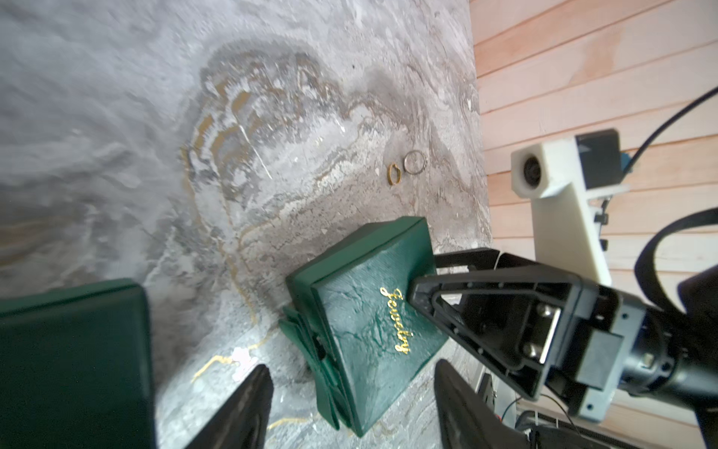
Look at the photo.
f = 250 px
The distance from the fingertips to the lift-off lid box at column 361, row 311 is 0.036 meters.
